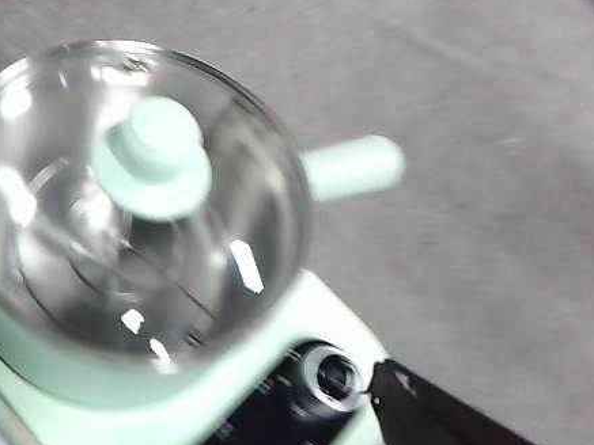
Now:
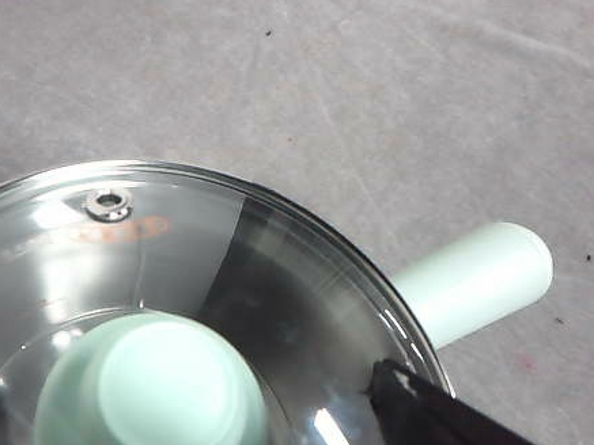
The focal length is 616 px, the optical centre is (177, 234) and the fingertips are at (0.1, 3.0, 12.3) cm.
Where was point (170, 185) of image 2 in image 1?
[170, 65]
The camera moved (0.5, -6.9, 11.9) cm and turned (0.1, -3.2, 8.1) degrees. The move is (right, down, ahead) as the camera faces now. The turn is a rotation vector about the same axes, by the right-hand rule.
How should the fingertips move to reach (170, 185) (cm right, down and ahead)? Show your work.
In image 1: (170, 65)
Lens distortion: small
With the camera's turn undone = (170, 65) rotated by (-0.1, 3.2, -8.1) degrees = (181, 66)
Disparity in y = 66 − 185 = -119 px
Pixels from centre = 66 − 234 = -168 px
Depth = (focal length × move down − pixels from centre × move ahead) / disparity = (616 × (-6.9) − (-168) × 11.9) / (-119) = (-4250.4 − (-1999.2)) / (-119) = -2251.2 / (-119) = 18.9 cm
Right of the camera = (x − centre x) × depth / focal length = (170 − 177) × 18.9 / 616 = -0.2 cm
Down from the camera = (y − centre y) × depth / focal length = (185 − 234) × 18.9 / 616 = -1.5 cm
From the fingertips = (right, down, depth) − fingertips = (-0.2, -1.5, 18.9) − (0.1, 3.0, 12.3) = (-0.3, -4.5, 6.6) cm
Between the fingers? no
